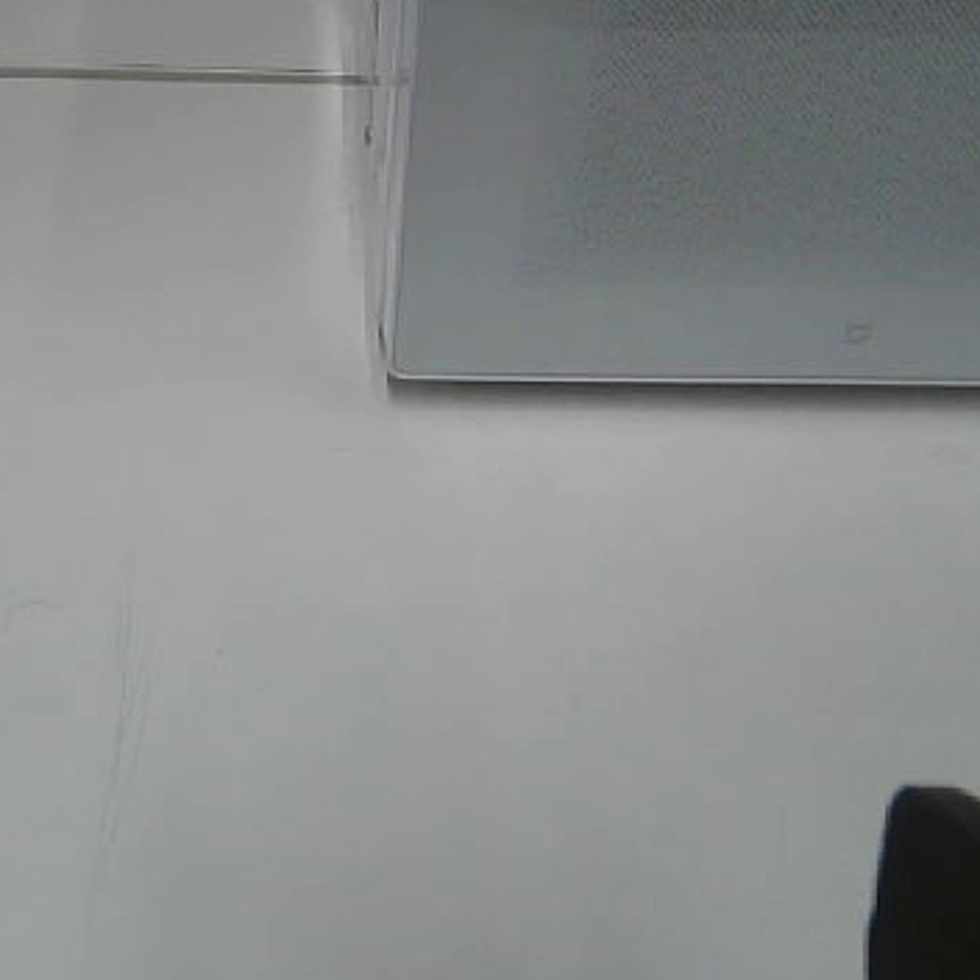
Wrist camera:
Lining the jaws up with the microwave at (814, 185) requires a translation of 16.4 cm to the right and 2.7 cm up.
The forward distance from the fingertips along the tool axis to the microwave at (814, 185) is 37.2 cm.
